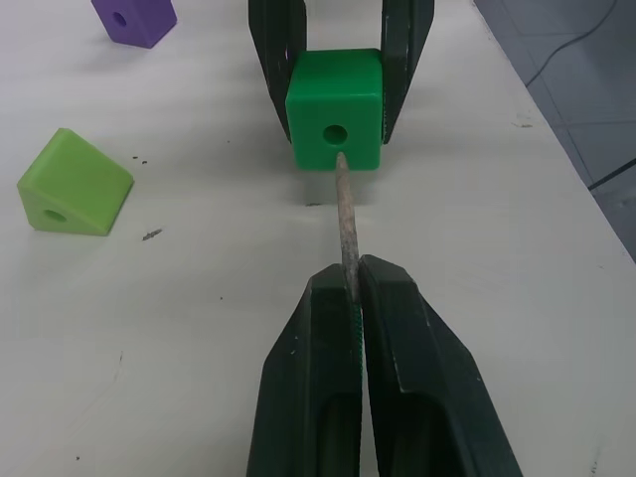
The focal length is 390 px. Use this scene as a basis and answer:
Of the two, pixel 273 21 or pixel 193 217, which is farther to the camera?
pixel 193 217

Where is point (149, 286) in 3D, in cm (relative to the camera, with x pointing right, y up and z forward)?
(-5.8, -1.7, 13.5)

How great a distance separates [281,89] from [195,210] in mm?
56

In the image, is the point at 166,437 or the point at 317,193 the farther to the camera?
the point at 317,193

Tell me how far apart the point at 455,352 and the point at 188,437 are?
8.1 cm

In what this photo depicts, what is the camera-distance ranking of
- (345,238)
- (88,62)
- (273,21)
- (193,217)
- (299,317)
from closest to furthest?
(299,317)
(345,238)
(273,21)
(193,217)
(88,62)

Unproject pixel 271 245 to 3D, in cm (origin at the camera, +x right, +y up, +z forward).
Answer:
(-1.6, -0.3, 14.0)

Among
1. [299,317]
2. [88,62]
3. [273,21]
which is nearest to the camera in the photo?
[299,317]

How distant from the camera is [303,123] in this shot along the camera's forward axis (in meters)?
0.121

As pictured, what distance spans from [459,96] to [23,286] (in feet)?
0.631

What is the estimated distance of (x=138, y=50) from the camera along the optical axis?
21.6 centimetres

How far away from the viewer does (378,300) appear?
7.6 centimetres

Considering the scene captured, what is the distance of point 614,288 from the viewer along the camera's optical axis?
12.1 cm

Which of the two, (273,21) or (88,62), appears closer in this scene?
(273,21)

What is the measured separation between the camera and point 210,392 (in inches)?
4.48

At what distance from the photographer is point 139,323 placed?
12.8 cm

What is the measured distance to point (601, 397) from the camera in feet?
0.343

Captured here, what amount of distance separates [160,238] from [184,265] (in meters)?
0.017

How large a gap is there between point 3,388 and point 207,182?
0.095m

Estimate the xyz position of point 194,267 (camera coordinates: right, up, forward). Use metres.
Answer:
(-0.044, -0.011, 0.138)

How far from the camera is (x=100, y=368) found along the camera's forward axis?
12.0 cm

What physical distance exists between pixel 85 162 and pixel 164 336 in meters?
0.072

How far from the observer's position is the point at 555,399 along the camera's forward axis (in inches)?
4.14
